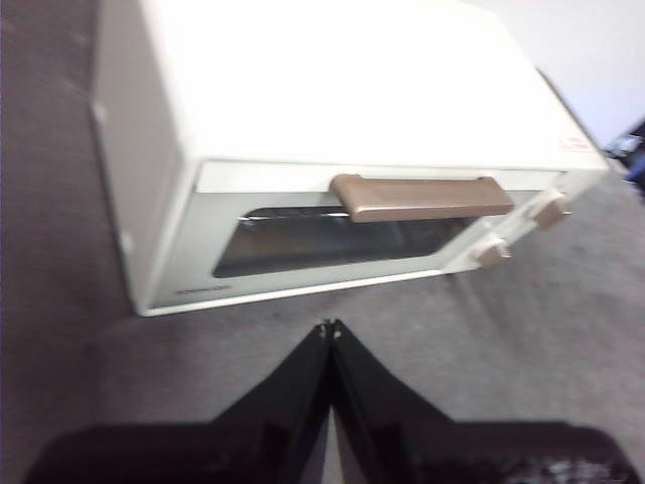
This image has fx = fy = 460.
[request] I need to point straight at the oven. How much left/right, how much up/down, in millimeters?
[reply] 5 to the right, 31 up
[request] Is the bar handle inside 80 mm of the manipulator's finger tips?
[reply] No
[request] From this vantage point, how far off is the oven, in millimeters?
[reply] 242
